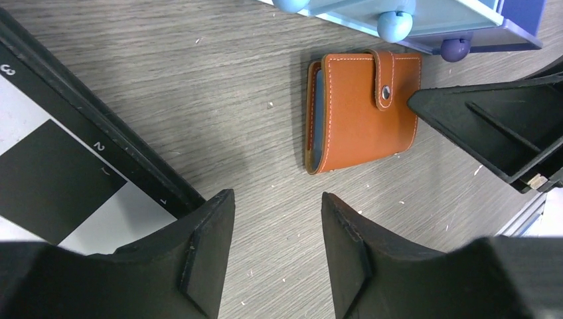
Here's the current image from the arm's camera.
**Question:** What's the z-distance of the point at (354, 304) from the camera? Reply in plain English.
**Answer:** Estimated at 7.9 cm.

**Question:** Looking at this photo, what's the depth of the point at (548, 170)? Reply in plain English.
**Answer:** Roughly 17.7 cm.

**Question:** is the point at (93, 211) closer than 6 cm to the camera
Answer yes or no.
**Answer:** no

**Question:** Tell me the distance from the camera to the point at (430, 28). Reply in plain English.
**Answer:** Estimated at 17.6 cm.

**Question:** Can you measure the point at (263, 131) to the point at (430, 28)? Reply in plain English.
**Answer:** 12.2 cm or so.

**Question:** the point at (490, 197) further from lens than the point at (263, 131)
Answer yes or no.
**Answer:** yes

**Question:** Any idea how far the point at (242, 147) is from the point at (93, 211)? Reply in plain English.
**Answer:** roughly 8.2 cm

**Question:** Please estimate how far the point at (548, 170) lies from the point at (490, 197). Reply in plain English.
**Answer:** 29.0 cm

